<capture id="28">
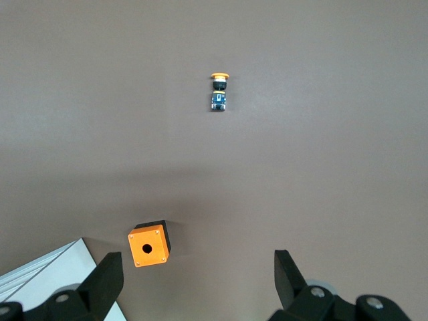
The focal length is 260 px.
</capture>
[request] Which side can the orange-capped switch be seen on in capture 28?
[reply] left
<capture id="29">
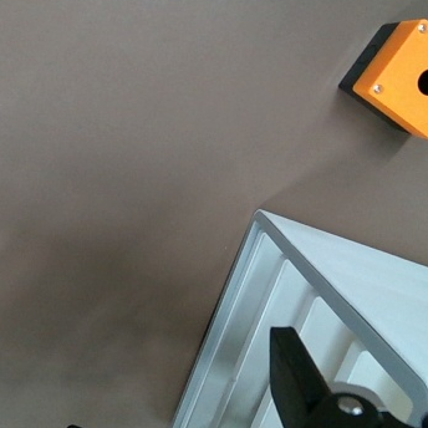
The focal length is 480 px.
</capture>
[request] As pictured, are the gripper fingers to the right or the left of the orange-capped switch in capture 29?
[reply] left
